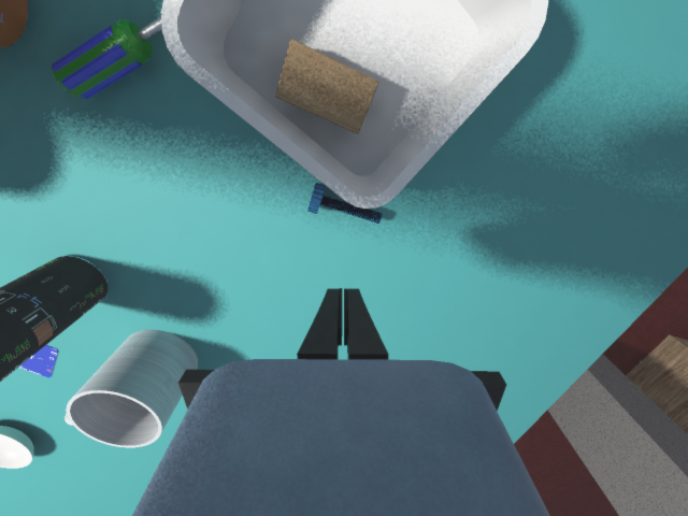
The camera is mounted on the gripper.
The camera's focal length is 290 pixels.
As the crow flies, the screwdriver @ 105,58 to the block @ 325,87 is 5.5 in.
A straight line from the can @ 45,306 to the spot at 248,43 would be 9.8 in long.
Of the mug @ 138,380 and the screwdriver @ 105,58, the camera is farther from the mug.
